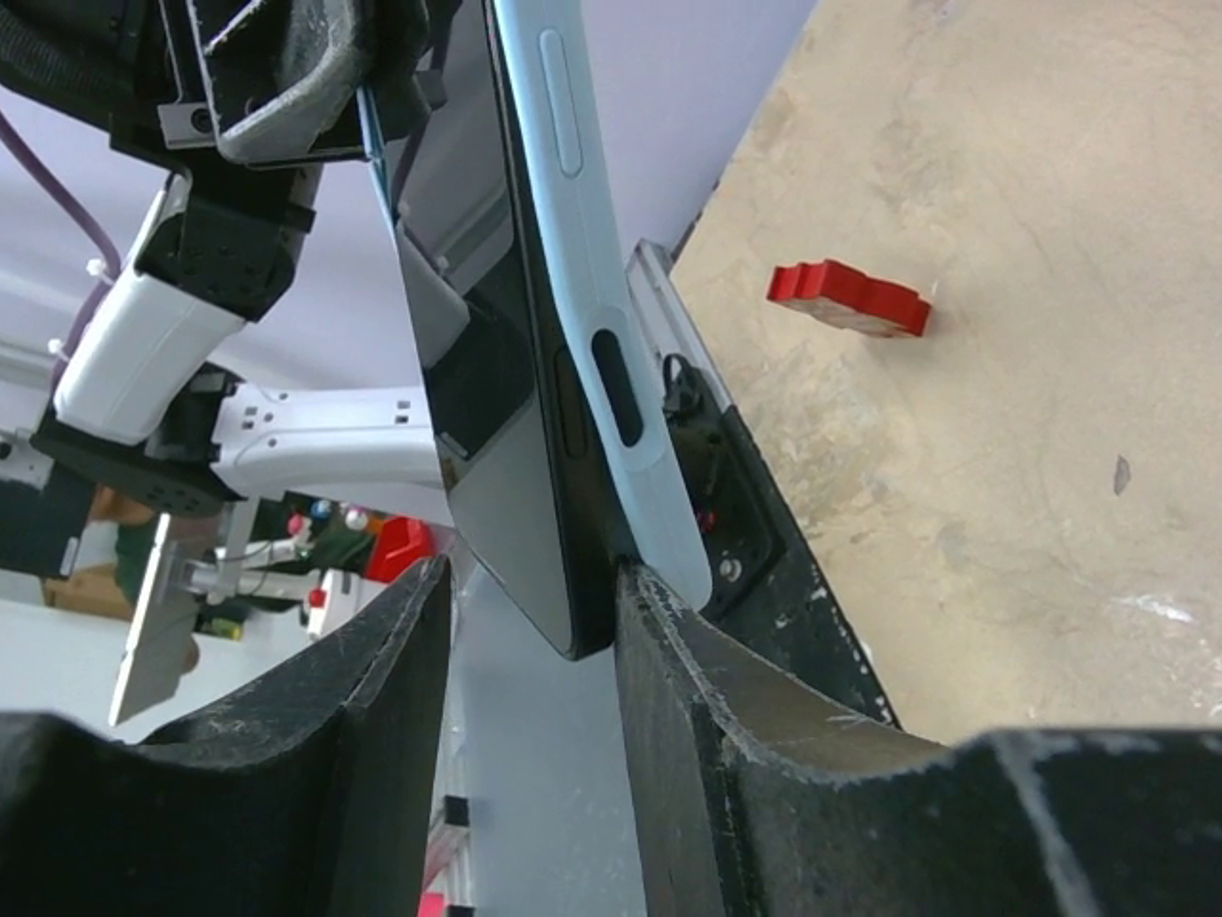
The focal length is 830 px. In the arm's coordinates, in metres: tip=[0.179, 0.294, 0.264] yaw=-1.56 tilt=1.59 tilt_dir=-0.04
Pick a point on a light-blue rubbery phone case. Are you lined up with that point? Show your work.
Light-blue rubbery phone case: pixel (671, 530)
Where the gripper would land if lowered vertically: (557, 625)
Gap right in the image ~ 0.018 m
Gap up in the image ~ 0.013 m
Image right, in the arm's axes = (cos(yaw), sin(yaw)) = (cos(-1.56), sin(-1.56)) = (0.011, -1.000)
Image up, in the arm's axes = (-sin(yaw), cos(yaw)) = (1.000, 0.011)
Move = gap right * image right + gap up * image up = 0.018 * (0.011, -1.000) + 0.013 * (1.000, 0.011) = (0.013, -0.018) m
Goal = tip + move = (0.179, 0.294) + (0.013, -0.018) = (0.192, 0.276) m
Distance to move = sqrt(0.013**2 + (-0.018)**2) = 0.022 m
Lined up (within 0.02 m)? 0.022 >= 0.02, so no
